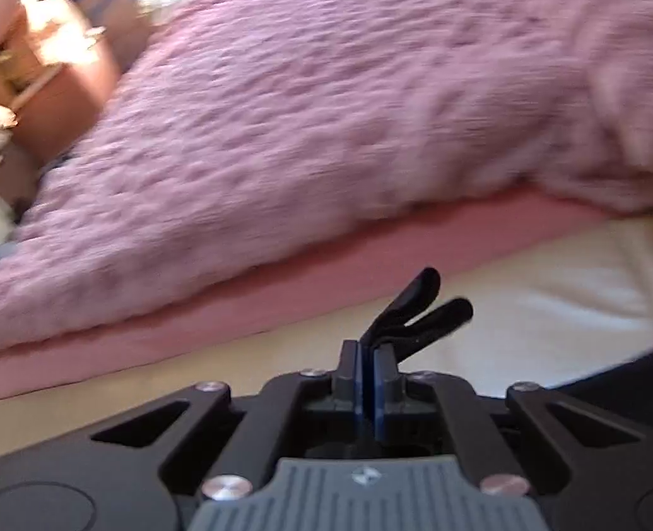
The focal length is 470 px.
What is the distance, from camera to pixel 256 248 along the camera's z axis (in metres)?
0.54

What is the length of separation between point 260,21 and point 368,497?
1377 mm

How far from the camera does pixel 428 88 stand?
49.4 cm

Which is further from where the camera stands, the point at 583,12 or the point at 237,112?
the point at 237,112

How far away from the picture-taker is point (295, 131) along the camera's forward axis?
599 millimetres

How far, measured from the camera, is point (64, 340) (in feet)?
2.33

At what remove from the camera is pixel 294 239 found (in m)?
0.53

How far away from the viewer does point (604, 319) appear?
344 mm

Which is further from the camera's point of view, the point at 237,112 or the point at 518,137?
the point at 237,112

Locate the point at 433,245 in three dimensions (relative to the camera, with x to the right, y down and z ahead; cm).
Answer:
(11.3, -2.1, 48.9)

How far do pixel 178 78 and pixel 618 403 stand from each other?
128.3 centimetres

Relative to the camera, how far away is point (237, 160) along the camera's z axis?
621mm

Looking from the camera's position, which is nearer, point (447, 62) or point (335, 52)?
point (447, 62)

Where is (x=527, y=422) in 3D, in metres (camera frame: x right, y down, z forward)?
(0.035, 0.028, 0.075)

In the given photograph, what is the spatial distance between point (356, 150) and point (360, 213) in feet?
0.23

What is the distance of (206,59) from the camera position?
120.1 cm

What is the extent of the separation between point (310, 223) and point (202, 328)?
205mm

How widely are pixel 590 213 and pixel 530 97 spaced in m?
0.13

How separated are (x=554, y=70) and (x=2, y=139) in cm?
191.4

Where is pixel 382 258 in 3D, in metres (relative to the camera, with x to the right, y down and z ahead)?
(0.060, -0.008, 0.512)

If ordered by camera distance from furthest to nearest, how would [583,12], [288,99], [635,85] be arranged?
[288,99] → [583,12] → [635,85]

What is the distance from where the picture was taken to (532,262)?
0.42 m

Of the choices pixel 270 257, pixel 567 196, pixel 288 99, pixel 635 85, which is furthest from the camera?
pixel 288 99
